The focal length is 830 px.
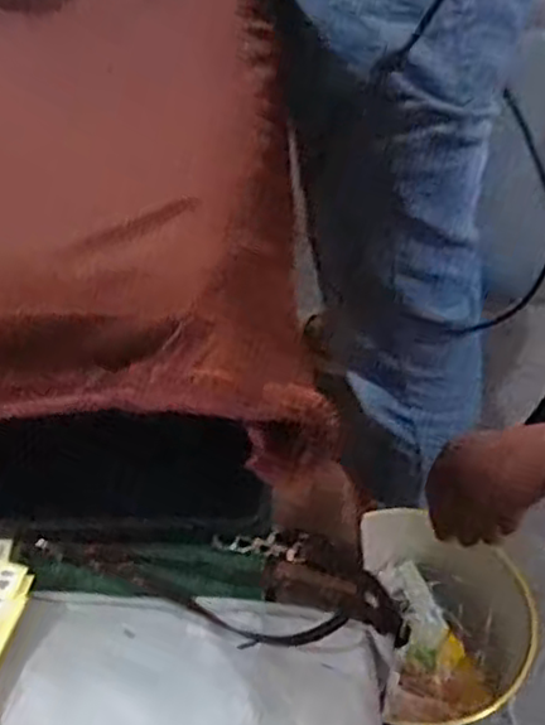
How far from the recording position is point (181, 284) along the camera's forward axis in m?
0.403

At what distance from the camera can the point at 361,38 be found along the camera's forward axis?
60.6 cm

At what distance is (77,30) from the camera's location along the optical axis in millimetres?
550

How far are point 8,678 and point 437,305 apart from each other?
568 millimetres

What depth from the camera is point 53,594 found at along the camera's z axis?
1.287ft

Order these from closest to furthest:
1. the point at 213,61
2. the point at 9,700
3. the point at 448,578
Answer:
the point at 9,700, the point at 213,61, the point at 448,578

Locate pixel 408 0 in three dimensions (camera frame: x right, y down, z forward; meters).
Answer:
(0.087, -0.234, 0.594)

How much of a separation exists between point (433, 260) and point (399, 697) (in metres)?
0.452

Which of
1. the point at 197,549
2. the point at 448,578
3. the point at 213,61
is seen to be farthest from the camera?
the point at 448,578

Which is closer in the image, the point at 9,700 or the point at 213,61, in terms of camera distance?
the point at 9,700

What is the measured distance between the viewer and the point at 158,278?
15.92 inches

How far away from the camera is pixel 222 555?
0.406 metres

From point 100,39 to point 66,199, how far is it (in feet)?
0.444

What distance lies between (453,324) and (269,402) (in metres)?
0.497

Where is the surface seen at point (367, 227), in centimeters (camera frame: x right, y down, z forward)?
(8.1, -11.4, 75.8)

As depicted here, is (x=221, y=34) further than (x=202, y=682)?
Yes

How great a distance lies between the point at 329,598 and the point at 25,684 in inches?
5.93

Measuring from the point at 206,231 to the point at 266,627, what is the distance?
0.642 ft

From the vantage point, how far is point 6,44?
542mm

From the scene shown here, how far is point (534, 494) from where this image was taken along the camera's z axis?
0.557 metres

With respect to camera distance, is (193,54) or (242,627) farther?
(193,54)

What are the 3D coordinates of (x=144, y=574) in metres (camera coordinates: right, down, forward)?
(-0.064, 0.106, 0.401)

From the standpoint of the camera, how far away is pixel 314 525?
0.416 m
